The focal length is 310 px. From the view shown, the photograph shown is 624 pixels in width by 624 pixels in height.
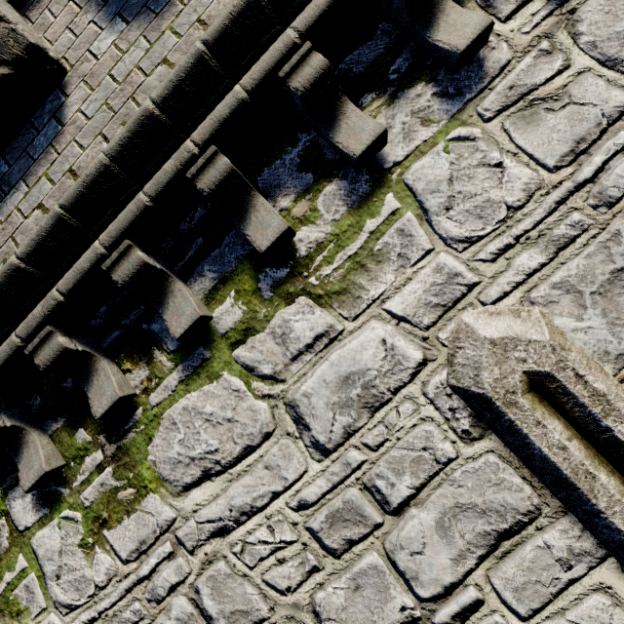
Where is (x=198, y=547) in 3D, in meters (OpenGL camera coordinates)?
(-0.95, -1.98, -2.62)

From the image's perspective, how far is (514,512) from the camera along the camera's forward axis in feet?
7.15

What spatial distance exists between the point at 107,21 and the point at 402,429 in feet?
12.8

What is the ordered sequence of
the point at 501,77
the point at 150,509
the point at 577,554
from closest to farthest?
the point at 577,554, the point at 501,77, the point at 150,509

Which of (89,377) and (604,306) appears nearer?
(604,306)

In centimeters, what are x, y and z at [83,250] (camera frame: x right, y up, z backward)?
(-187, 51, -255)

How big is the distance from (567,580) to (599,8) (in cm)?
397

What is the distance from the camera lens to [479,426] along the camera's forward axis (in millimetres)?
2244

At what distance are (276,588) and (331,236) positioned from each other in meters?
2.84

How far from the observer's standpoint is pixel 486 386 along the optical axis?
213 cm

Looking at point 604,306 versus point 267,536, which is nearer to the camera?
point 604,306

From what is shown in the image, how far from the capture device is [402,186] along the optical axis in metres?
2.42

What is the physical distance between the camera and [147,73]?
2355 millimetres

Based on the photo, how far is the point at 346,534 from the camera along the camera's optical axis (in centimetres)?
239

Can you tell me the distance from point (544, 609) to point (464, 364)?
173 centimetres

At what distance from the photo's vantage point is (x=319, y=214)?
2.54 meters

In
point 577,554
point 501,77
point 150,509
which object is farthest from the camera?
point 150,509

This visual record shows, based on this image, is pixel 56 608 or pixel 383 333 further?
pixel 56 608

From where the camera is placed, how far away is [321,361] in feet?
8.15

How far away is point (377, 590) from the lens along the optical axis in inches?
91.7

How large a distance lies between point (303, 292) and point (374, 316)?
1.96ft

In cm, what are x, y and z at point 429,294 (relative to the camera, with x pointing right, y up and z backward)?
(88, 13, -235)

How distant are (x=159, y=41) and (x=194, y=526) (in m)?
3.86
